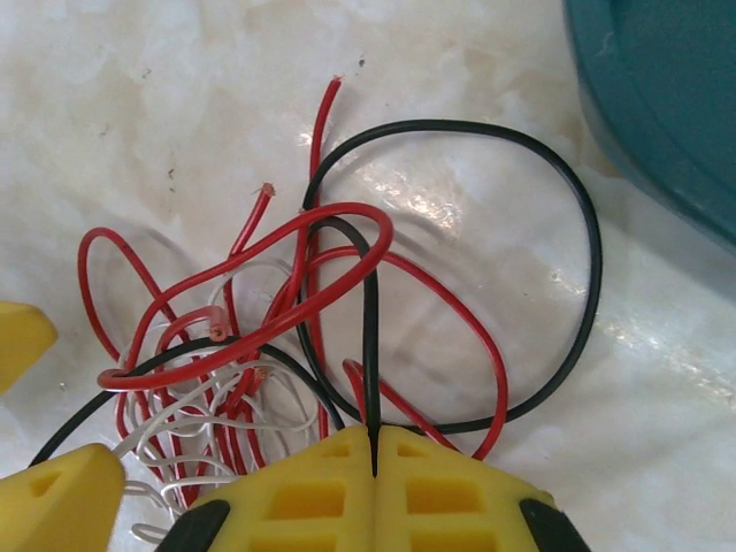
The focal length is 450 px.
- what depth is the point at (183, 263) at
Options: 9.8 cm | 16.8 cm
- 16.8 cm
- Camera-to-point at (234, 437) range?
Options: 7.6 cm | 5.2 cm | 16.4 cm | 11.1 cm
- 16.4 cm
- I'm trying to tell which is farther from the camera, the point at (635, 123) or the point at (629, 291).
Options: the point at (635, 123) | the point at (629, 291)
- the point at (629, 291)
- Tell me the distance between the point at (234, 437) and the point at (635, 123).
Options: 15.4 cm | 108.2 cm | 29.5 cm | 56.5 cm
- 15.4 cm
- Estimate how far from the lens the point at (251, 232) is.
Options: 30.2 cm | 15.4 cm
- 15.4 cm
- Looking at this photo, what's the depth of the point at (454, 161)?
Options: 56.6 cm | 27.9 cm | 13.7 cm
- 13.7 cm
- distance from camera to the point at (679, 18)?
Options: 7.0 cm | 11.4 cm
- 11.4 cm
